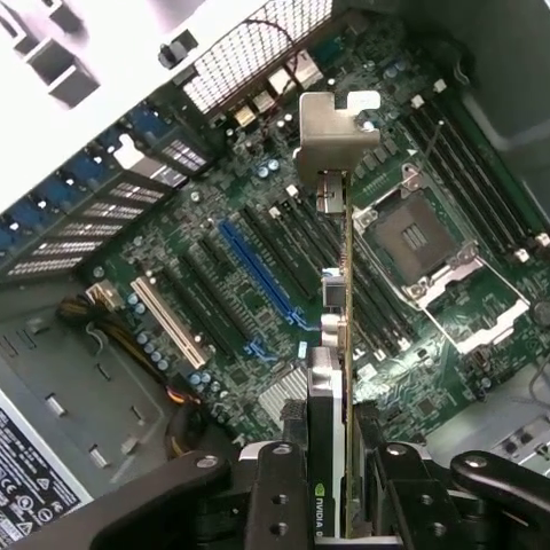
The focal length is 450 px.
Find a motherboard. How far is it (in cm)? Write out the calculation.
Location: (217, 275)
Opposite edges: (192, 389), (489, 146)
Size in pixels = sqrt((489 - 192)^2 + (389 - 146)^2) = 384 px
Actual size: about 30.8 cm
Distance from the camera = focal length * actual size / size in pixels = 450 * 30.8 / 384 = 36.1 cm
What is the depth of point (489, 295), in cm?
36.6
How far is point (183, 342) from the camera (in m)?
0.355
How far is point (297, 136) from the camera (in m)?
0.346
